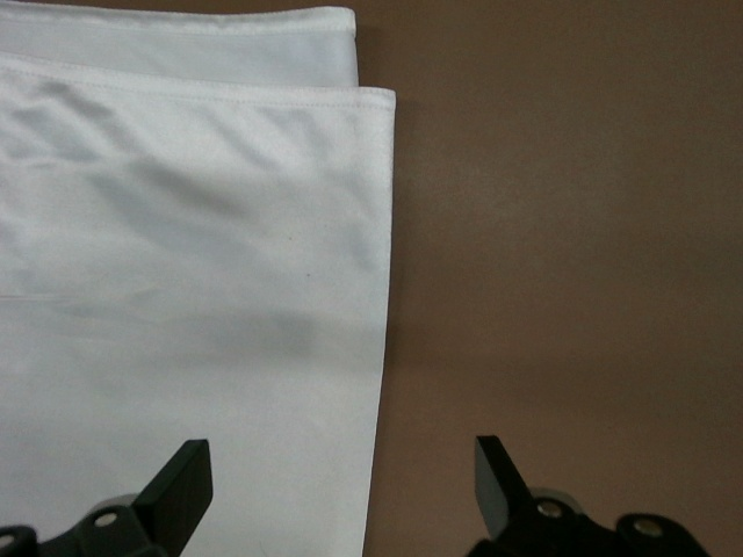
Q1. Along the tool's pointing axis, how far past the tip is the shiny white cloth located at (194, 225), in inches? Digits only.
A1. 4.6

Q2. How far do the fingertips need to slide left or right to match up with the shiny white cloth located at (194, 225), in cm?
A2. left: 9.6

